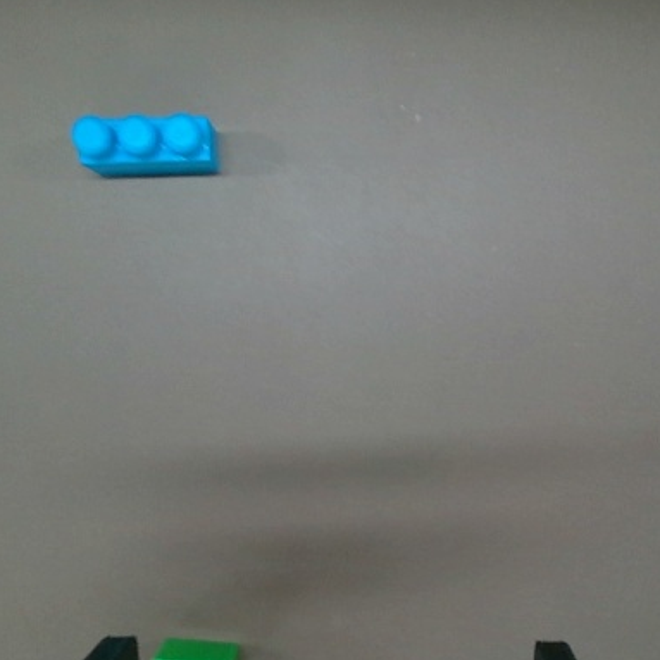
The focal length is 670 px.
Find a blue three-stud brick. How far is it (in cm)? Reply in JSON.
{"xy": [136, 145], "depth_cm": 47.0}
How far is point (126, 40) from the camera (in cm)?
50.6
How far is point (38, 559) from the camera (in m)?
0.56
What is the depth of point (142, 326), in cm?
53.5
